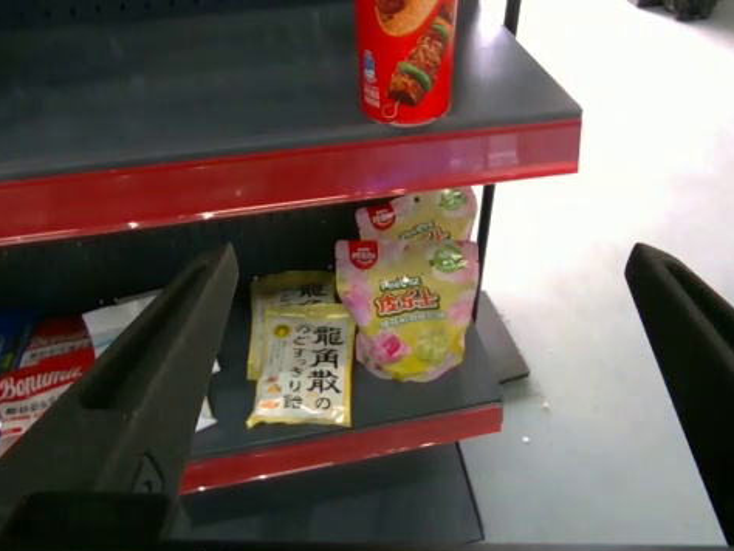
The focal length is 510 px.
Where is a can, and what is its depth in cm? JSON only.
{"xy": [408, 28], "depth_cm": 30.9}
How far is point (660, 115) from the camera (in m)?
2.150
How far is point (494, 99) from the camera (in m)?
0.378
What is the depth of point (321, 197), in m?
0.359
